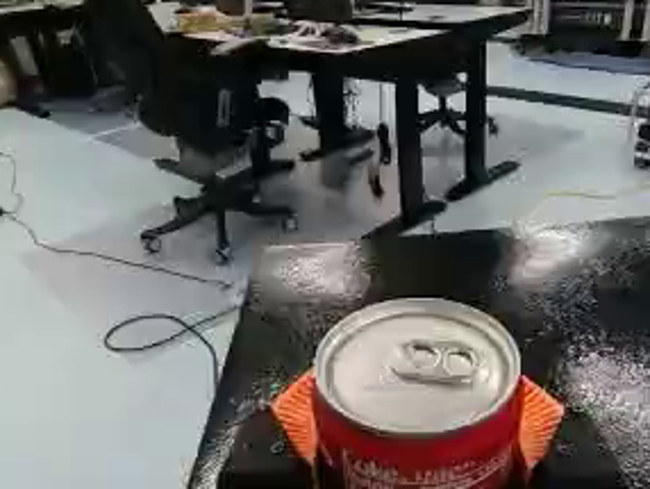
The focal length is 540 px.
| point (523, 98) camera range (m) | 4.2 |
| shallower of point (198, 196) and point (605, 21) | point (198, 196) |
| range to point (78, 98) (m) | 5.3 |
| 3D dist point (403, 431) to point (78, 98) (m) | 5.7 |
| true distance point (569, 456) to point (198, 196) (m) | 2.7 |
